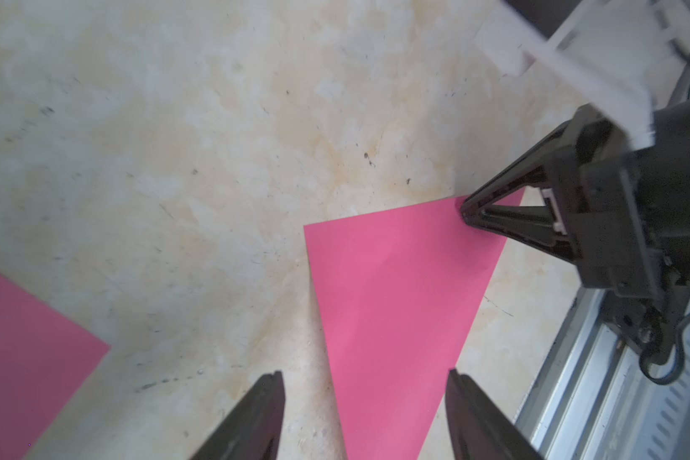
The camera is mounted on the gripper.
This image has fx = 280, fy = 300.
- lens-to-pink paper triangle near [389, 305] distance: 7.7 in
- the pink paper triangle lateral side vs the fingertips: Right
